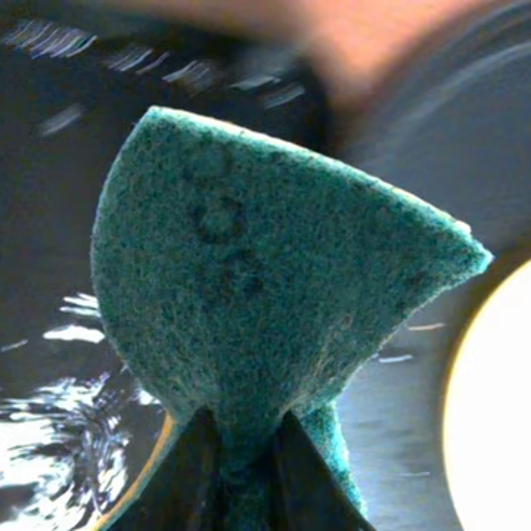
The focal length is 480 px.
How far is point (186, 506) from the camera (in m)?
0.059
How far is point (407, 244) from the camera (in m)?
0.083
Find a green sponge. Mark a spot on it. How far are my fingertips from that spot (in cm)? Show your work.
Where the fingertips would meet: at (239, 436), depth ≈ 9.5 cm
Green sponge: at (272, 257), depth ≈ 8.0 cm
Forward = object depth - fingertip depth = 8.0 - 9.5 = -1.5 cm
Right of the fingertips ≈ 0.6 cm
Down from the fingertips ≈ -3.5 cm
Straight-line distance = sqrt(forward^2 + right^2 + down^2) = sqrt((-1.5)^2 + 0.6^2 + (-3.5)^2) = 3.9 cm
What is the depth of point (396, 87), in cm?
20.9
